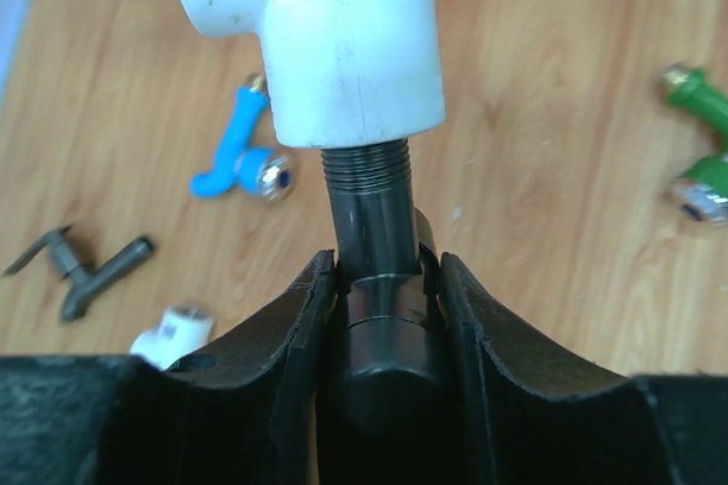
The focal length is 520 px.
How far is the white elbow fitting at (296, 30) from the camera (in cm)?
9.9
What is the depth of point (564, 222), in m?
0.345
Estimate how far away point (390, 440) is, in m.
0.087
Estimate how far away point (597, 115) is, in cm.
34.9
